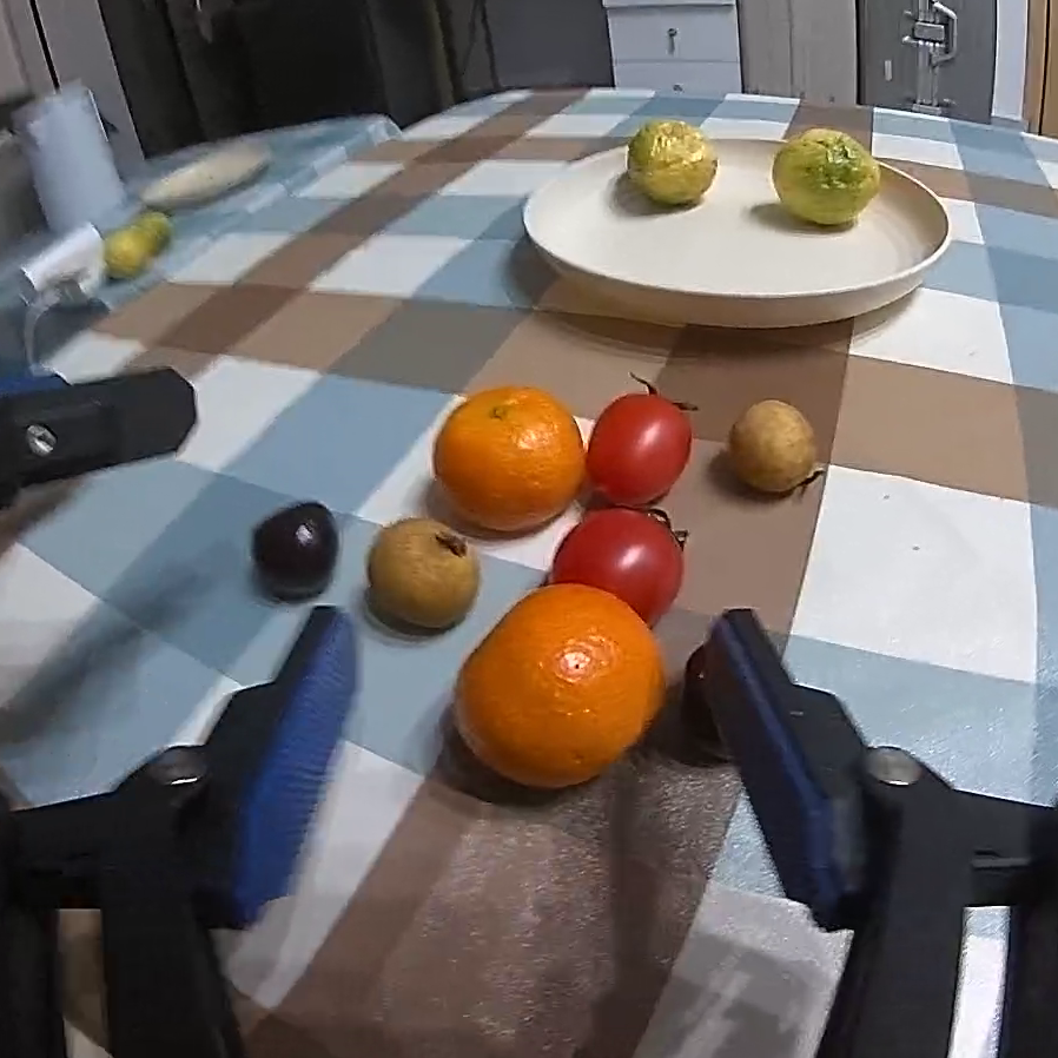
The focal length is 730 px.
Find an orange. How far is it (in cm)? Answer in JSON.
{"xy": [564, 682], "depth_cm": 12.2}
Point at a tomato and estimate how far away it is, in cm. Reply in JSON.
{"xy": [623, 555], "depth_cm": 15.9}
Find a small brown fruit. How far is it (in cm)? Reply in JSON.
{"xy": [421, 570], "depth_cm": 16.7}
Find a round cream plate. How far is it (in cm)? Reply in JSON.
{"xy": [734, 262], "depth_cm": 30.8}
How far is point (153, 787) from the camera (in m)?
0.07
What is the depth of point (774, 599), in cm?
17.3
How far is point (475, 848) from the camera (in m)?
0.13
